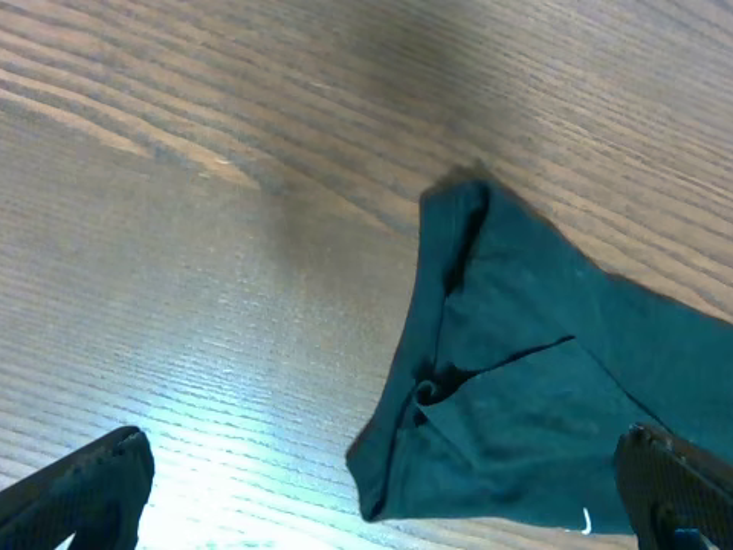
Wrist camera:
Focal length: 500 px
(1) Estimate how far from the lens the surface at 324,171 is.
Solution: 11.2 in
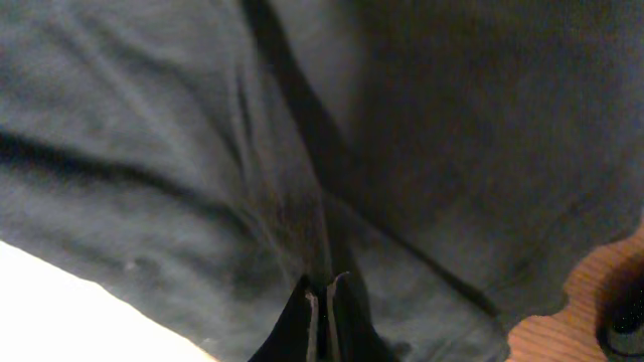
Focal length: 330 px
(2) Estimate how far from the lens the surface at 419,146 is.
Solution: 5.0 in
